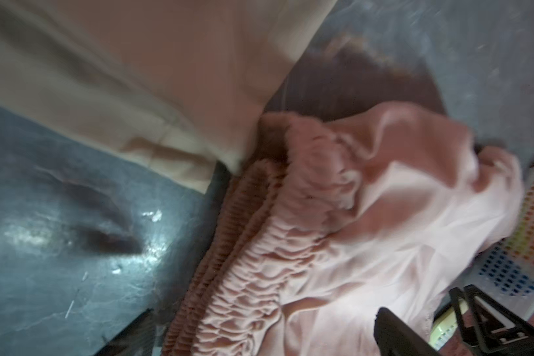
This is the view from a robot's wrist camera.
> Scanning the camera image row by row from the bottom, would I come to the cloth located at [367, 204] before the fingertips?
no
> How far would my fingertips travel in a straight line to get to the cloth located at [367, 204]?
0.066 m
